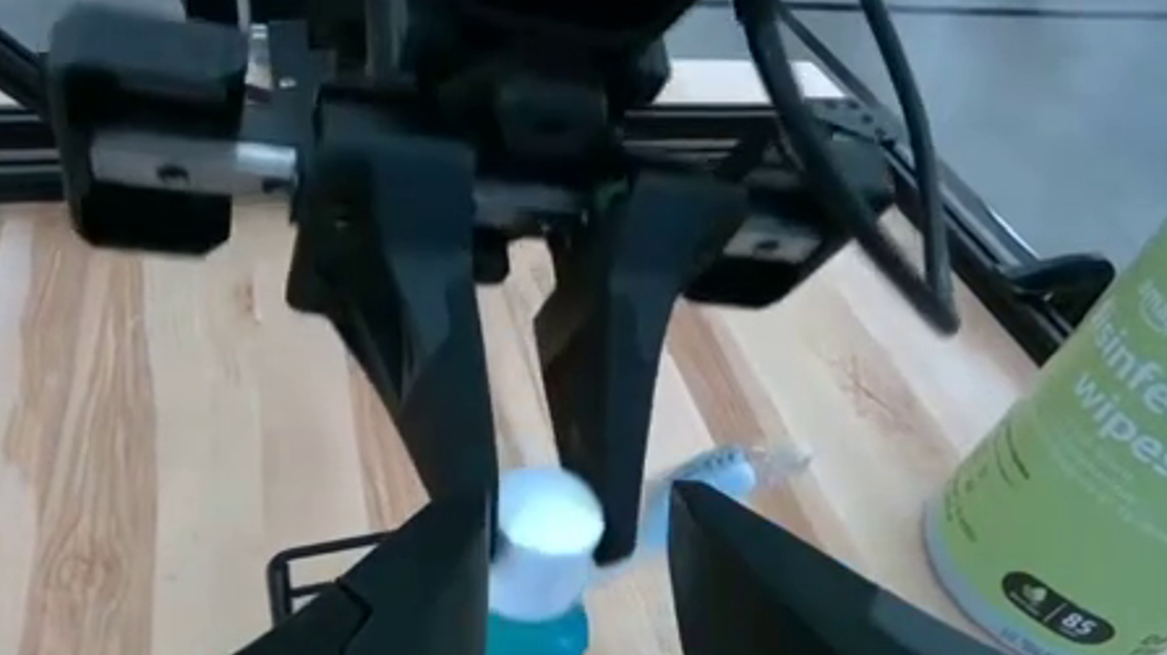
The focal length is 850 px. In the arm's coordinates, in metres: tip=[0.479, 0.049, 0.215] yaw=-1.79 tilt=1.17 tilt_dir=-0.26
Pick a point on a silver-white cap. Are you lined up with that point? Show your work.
Silver-white cap: at (546, 499)
Where the gripper would land if lowered vertically: below the image
Error right in the image ≈ 0.002 m
Error up in the image ≈ 0.030 m
Image right, in the arm's axes = (cos(yaw), sin(yaw)) = (cos(-1.79), sin(-1.79)) = (-0.217, -0.976)
Image up, in the arm's axes = (-sin(yaw), cos(yaw)) = (0.976, -0.217)
Move = error right × image right + error up × image up = 0.002 × (-0.217, -0.976) + 0.030 × (0.976, -0.217) = (0.029, -0.008) m
New position = tip + move = (0.479, 0.049) + (0.029, -0.008) = (0.508, 0.041) m
Length of the move = √(0.029² + (-0.008)²) = 0.030 m
Lined up (within 0.02 m)? 0.030 ≥ 0.02, so no
